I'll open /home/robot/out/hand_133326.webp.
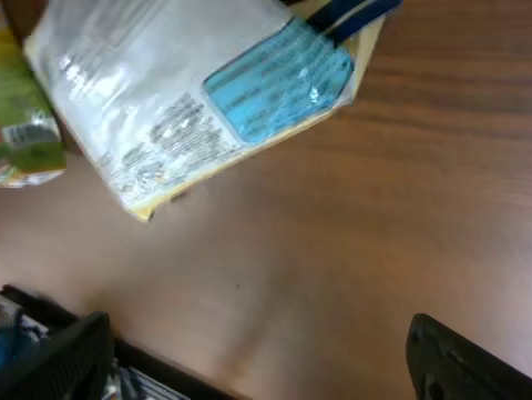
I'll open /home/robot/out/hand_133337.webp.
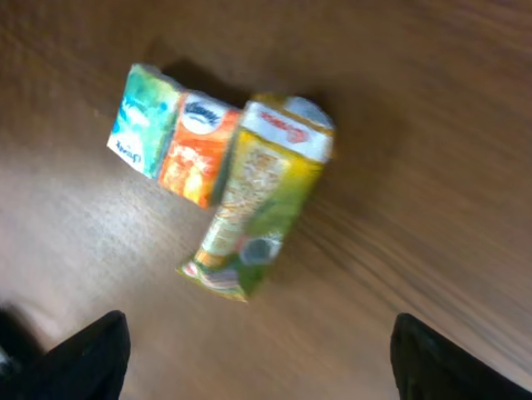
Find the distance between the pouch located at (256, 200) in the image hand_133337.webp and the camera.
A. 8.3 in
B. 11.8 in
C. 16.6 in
A. 8.3 in
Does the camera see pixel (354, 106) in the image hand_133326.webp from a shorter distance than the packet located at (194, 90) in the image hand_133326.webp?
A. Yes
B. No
B. No
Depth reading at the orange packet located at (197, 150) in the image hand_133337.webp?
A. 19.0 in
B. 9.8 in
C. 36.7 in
B. 9.8 in
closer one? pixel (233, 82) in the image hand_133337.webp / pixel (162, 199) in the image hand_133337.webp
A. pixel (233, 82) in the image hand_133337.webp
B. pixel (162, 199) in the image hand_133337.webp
A. pixel (233, 82) in the image hand_133337.webp
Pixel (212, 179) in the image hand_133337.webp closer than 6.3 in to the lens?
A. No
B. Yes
A. No
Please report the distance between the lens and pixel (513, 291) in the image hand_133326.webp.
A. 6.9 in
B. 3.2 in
A. 6.9 in
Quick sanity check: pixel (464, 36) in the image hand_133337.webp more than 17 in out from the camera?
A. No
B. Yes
A. No
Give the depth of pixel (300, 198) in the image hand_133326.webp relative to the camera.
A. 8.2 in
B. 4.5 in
A. 8.2 in
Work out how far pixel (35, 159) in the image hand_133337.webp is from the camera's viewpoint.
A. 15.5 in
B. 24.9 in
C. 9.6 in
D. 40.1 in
A. 15.5 in
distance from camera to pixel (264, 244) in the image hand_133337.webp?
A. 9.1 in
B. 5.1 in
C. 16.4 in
A. 9.1 in
